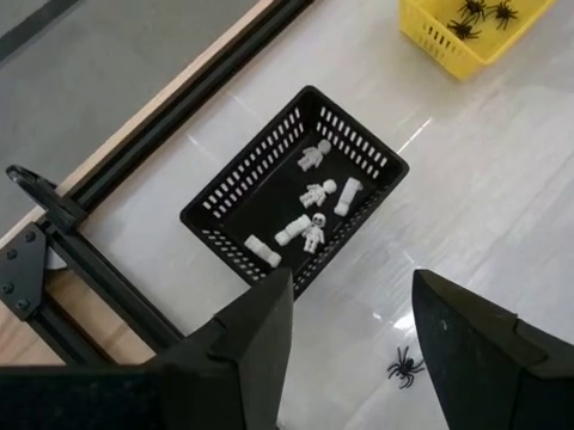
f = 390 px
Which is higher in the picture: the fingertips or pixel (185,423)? the fingertips
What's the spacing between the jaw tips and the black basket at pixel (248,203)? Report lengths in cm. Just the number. 25.8
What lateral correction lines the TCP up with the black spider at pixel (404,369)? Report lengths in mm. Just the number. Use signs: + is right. 63
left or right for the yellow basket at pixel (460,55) right
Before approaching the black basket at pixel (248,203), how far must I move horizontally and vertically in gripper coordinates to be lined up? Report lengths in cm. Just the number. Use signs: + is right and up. (-7.6, -5.3)
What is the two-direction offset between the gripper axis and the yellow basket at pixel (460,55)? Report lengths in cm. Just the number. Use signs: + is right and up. (11.9, 7.6)
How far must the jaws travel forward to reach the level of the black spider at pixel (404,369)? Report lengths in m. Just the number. 0.173
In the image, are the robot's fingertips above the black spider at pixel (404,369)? yes
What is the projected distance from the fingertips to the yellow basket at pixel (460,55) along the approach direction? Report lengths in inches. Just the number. 11.3
